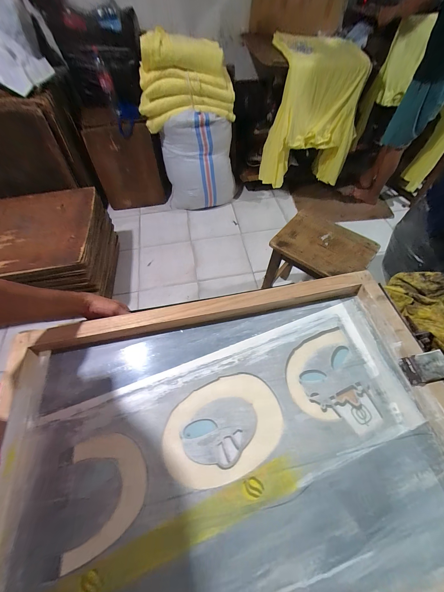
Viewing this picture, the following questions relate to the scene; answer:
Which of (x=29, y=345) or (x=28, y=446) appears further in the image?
(x=29, y=345)

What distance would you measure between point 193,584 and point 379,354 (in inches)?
21.00

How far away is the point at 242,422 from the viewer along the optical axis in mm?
449

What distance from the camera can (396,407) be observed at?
458 mm

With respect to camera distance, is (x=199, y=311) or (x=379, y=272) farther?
(x=379, y=272)

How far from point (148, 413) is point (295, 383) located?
313 millimetres

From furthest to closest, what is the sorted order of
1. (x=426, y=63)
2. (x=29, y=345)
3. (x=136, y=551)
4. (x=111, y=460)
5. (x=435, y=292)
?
(x=426, y=63)
(x=435, y=292)
(x=29, y=345)
(x=111, y=460)
(x=136, y=551)

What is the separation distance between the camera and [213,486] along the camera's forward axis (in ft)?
1.311

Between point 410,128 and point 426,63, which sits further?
point 410,128

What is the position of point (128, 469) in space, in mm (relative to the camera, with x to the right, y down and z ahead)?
(-171, 318, 412)

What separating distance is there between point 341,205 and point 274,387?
81.01 inches

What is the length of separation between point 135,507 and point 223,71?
1.963m

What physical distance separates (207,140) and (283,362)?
1652 mm

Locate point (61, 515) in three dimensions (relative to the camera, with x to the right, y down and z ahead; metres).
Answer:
(-0.274, 0.374, 0.384)

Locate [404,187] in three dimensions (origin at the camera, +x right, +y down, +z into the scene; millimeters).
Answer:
(1598, -953, 1974)

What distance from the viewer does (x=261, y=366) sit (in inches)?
19.82

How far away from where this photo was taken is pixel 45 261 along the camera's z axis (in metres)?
1.081

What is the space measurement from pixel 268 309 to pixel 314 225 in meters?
0.687

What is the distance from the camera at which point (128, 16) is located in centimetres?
125.6

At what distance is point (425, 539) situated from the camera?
36.2 cm

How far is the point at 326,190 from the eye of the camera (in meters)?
2.086

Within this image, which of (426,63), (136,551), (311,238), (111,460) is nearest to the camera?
(136,551)

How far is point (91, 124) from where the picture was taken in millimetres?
1621
